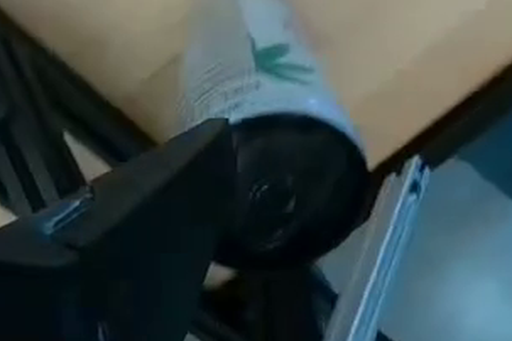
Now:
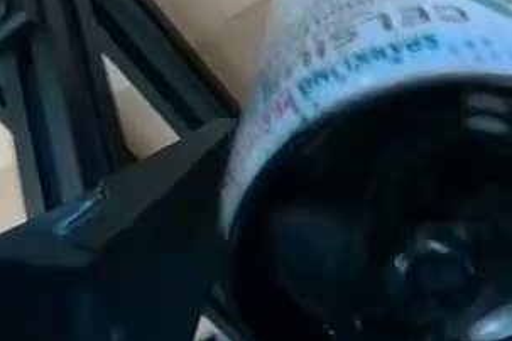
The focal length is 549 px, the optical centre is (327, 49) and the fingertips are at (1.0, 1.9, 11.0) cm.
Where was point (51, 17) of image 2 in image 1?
[20, 104]
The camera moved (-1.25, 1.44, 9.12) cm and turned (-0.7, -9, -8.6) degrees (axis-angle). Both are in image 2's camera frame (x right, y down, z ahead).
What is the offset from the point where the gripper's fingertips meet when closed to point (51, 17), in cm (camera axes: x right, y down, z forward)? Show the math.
Match in image 1: (20, 104)
Lens distortion: small
Without the rotation = (20, 104) rotated by (0.7, 9, 8.6) degrees = (121, 57)
Parallax in x = 121 − 51 = 70 px
Pixels from centre = 121 − 327 = -206 px
Depth = (focal length × move right − pixels from centre × move ahead) ÷ parallax = (549 × (-1.25) − (-206) × 9.12) ÷ 70 = (-686.25 − (-1878.72)) ÷ 70 = 1192.47 ÷ 70 = 17.0 cm
Right of the camera = (x − centre x) × depth ÷ focal length = (51 − 327) × 17.0 ÷ 549 = -8.5 cm
Down from the camera = (y − centre y) × depth ÷ focal length = (17 − 49) × 17.0 ÷ 549 = -1.0 cm
Offset = (right, down, depth) − fingertips = (-8.5, -1.0, 17.0) − (1.0, 1.9, 11.0) = (-9.5, -2.9, 6.0) cm
Is that point where the fingertips would close? no
